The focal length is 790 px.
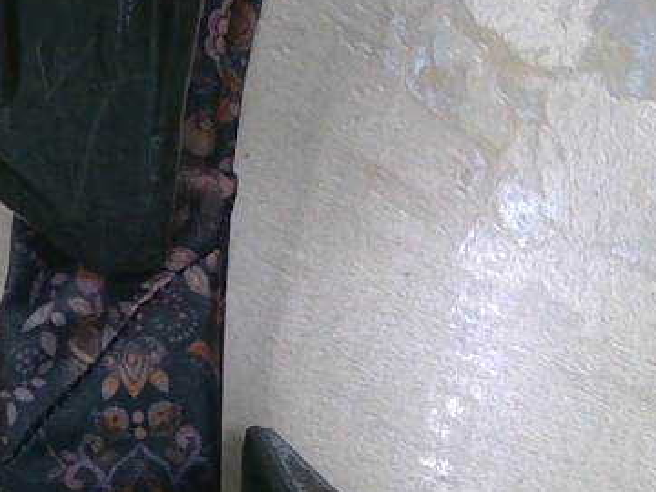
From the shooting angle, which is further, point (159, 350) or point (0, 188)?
point (159, 350)

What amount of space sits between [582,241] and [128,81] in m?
0.11

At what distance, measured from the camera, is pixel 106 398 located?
0.380ft

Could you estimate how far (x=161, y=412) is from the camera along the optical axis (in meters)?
0.12

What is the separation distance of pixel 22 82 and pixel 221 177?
1.62 inches

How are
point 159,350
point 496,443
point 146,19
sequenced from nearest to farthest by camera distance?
1. point 146,19
2. point 159,350
3. point 496,443

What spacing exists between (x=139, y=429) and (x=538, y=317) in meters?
0.09

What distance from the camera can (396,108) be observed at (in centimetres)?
17.2

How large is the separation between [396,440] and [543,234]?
5.2cm

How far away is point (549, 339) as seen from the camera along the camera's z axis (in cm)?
16.8

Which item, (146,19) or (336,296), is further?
(336,296)

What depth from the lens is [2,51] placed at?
0.09 m

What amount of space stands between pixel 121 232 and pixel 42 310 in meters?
0.02

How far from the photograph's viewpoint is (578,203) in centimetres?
17.5

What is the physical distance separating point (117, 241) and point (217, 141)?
0.03 metres

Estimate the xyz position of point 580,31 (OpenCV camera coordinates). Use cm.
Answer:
(5.1, -4.5, 18.4)

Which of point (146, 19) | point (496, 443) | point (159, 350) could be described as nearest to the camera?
point (146, 19)

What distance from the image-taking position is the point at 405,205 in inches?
6.63

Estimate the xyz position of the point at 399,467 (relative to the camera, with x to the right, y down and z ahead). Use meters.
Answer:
(0.014, 0.043, 0.157)

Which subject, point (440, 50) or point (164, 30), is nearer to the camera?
point (164, 30)

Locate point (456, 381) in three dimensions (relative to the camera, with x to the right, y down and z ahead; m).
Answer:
(0.025, 0.027, 0.162)

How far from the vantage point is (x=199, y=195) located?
12.3 cm

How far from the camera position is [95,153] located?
0.328 feet
